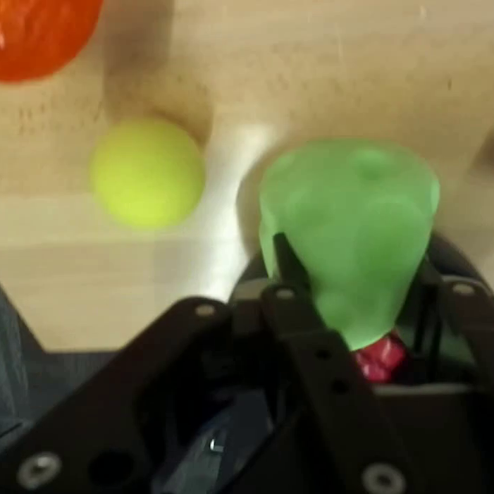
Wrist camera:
width check, the yellow ball seen at x=146, y=161 vs 10 centimeters: is it wider

no

